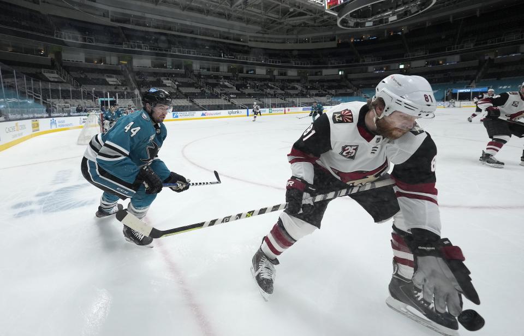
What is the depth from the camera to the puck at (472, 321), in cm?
112.8
